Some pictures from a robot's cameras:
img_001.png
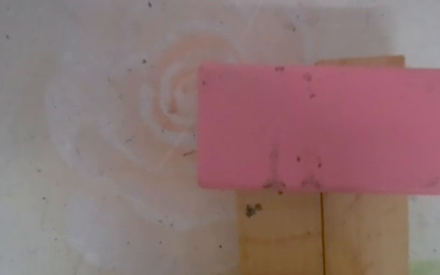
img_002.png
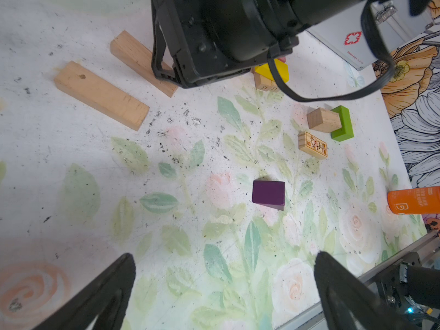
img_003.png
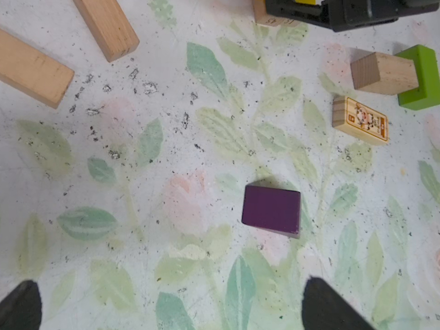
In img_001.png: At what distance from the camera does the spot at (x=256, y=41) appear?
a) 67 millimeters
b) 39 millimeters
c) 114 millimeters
c)
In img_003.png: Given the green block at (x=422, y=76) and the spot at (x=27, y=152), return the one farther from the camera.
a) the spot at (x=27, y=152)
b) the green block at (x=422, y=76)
b)
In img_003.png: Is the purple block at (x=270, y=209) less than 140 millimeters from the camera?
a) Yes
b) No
b)
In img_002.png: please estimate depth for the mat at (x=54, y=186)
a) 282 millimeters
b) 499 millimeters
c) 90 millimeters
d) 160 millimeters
d)
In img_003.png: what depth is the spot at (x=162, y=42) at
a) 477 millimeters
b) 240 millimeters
b)
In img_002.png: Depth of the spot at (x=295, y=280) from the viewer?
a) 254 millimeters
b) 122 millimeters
a)
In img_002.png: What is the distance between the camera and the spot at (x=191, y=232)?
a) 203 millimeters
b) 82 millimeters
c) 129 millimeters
a)
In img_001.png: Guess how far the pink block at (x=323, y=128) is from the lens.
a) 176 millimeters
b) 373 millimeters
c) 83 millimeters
c)
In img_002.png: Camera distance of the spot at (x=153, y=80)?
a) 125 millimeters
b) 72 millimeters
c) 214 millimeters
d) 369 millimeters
c)
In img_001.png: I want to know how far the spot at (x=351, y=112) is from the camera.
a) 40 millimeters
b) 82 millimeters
b)
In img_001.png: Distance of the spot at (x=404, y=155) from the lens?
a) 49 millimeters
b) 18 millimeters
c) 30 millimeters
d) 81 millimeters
d)
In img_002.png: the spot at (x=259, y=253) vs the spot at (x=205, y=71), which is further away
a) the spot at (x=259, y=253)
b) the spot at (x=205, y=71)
a)
